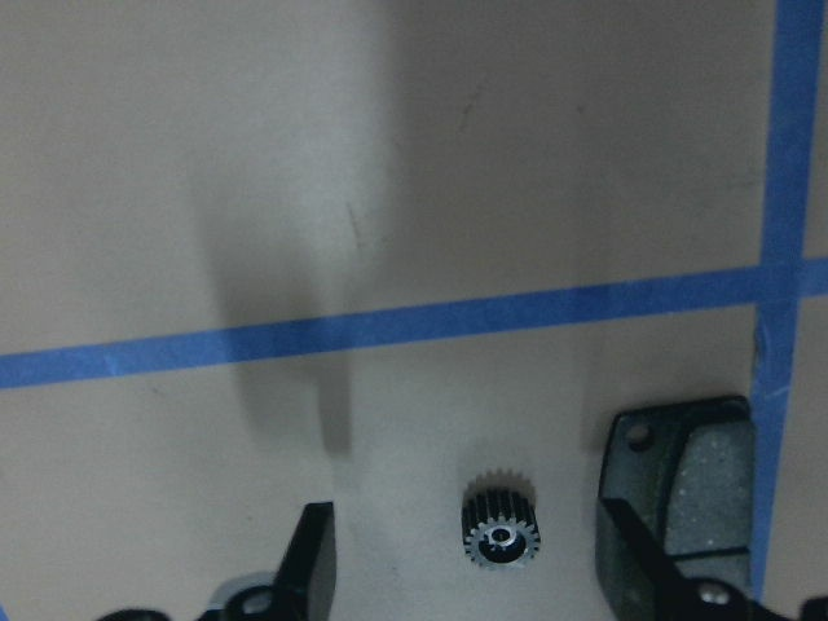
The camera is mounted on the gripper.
gripper to the gear at column 501, row 537: go left or go right?
Right.

How far does the hand have to reach forward to get level with the gear at column 501, row 537?
0.011 metres.

